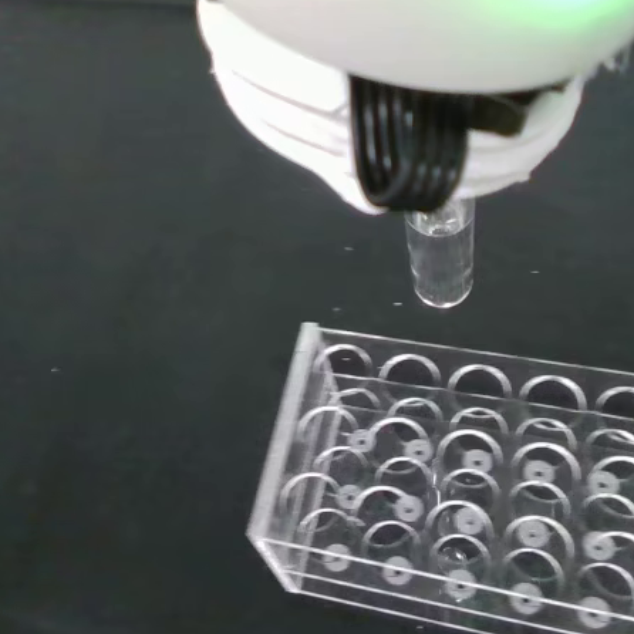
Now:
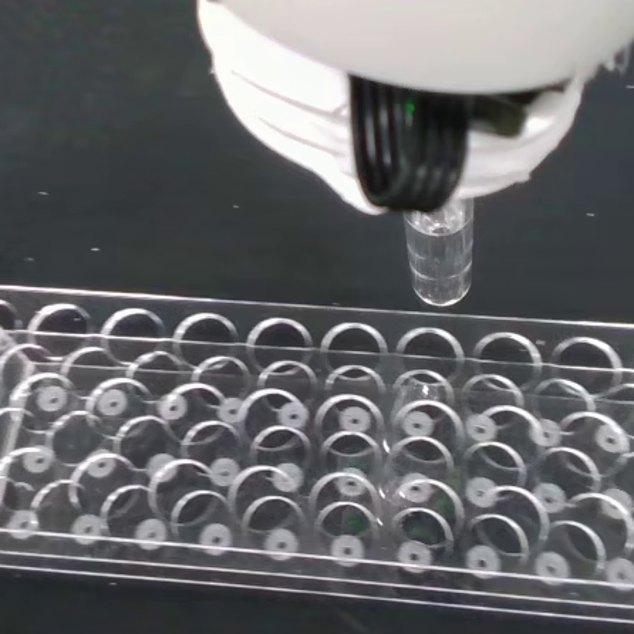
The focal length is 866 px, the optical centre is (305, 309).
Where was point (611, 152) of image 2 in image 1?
out of view
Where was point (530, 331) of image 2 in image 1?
out of view
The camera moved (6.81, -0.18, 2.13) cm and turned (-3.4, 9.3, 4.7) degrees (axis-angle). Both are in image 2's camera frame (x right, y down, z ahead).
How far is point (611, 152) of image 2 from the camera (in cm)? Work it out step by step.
Match in image 1: out of view, so can't triangulate
Depth ≈ 39.1 cm
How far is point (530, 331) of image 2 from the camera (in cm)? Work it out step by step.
Match in image 1: out of view, so can't triangulate
Depth ≈ 34.7 cm
